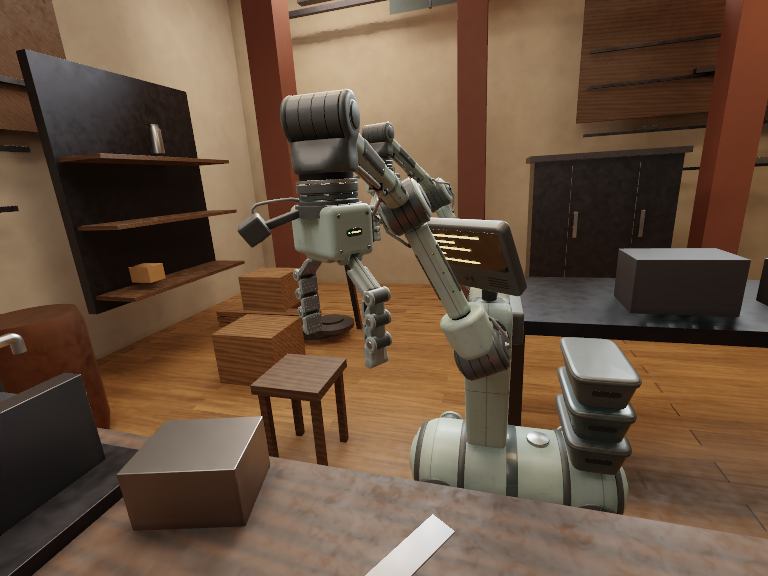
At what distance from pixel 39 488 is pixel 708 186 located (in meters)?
4.636

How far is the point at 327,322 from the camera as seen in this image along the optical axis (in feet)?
11.561

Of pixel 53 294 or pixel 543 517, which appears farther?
pixel 53 294

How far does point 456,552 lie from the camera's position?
59.9 cm

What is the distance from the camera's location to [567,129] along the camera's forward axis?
435.3cm

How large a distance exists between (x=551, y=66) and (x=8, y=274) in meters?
5.373

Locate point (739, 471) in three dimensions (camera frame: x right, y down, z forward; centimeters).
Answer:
(168.4, 86.9, 181.2)

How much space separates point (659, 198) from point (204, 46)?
516.4cm

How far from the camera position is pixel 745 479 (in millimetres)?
1765

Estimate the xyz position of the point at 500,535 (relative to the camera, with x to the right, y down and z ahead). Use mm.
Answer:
(190, 403, 623)

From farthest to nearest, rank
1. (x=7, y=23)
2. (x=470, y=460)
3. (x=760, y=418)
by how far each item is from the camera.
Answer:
(x=7, y=23) → (x=760, y=418) → (x=470, y=460)

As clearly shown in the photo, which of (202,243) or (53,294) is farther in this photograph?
(202,243)

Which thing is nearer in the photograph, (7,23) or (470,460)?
(470,460)

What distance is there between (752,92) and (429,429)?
4029 mm

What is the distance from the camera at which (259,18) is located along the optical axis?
3.342 meters

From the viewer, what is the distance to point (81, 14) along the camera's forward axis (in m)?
3.269

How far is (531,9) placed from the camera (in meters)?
4.140

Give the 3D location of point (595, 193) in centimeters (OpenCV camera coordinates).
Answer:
(178.7, -79.8, 323.3)

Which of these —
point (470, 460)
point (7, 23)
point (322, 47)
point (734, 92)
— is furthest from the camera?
point (322, 47)

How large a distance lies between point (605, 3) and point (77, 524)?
206.61 inches

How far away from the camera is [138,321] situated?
386.2 cm

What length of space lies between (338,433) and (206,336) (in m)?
2.255

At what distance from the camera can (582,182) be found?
3.237 m
